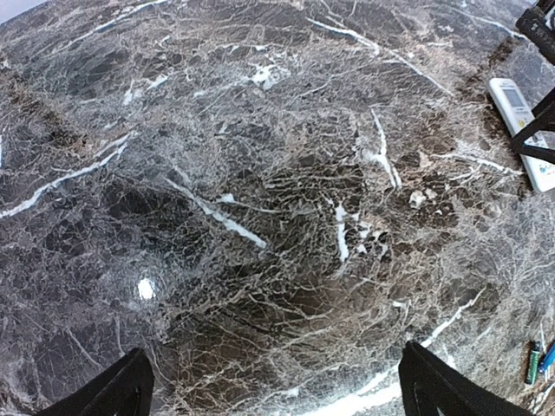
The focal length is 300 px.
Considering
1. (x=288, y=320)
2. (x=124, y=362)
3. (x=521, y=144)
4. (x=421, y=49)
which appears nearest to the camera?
(x=124, y=362)

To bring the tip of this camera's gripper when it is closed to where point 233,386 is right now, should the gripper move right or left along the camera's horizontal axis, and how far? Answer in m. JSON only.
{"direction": "left", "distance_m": 0.026}

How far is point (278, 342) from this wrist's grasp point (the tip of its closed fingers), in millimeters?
94

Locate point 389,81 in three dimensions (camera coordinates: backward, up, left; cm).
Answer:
(-24.4, 11.8, -11.1)

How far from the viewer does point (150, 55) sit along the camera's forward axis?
0.773 ft

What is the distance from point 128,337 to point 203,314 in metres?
0.06

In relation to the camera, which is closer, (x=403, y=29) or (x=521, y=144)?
(x=521, y=144)

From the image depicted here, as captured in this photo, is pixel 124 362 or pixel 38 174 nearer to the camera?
pixel 124 362

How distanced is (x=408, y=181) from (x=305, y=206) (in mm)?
88

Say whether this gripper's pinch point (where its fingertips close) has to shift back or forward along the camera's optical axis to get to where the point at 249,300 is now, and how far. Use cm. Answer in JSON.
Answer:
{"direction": "forward", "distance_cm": 9.4}

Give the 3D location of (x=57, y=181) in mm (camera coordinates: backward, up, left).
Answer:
(-199, 22, 172)

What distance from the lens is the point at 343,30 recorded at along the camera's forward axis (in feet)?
0.85

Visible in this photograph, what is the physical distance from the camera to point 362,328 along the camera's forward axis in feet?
0.61

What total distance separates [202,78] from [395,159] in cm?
17.3

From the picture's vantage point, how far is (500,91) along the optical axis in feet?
0.76

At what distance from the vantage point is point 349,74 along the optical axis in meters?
0.24

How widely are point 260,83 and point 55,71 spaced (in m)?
0.22

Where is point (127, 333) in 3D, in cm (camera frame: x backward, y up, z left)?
(-17.4, -8.4, 9.6)

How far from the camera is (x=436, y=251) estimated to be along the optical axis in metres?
0.20

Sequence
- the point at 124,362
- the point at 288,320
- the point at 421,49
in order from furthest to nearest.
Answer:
the point at 421,49, the point at 288,320, the point at 124,362

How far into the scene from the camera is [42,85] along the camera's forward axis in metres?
0.22

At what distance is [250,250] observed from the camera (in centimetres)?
19.5

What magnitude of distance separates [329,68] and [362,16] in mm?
101

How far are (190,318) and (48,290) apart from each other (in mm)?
116

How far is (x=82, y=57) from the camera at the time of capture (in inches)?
9.21

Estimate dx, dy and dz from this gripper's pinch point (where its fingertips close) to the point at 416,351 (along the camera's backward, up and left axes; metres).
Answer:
(0.010, 0.007, -0.046)

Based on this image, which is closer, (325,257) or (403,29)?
(325,257)
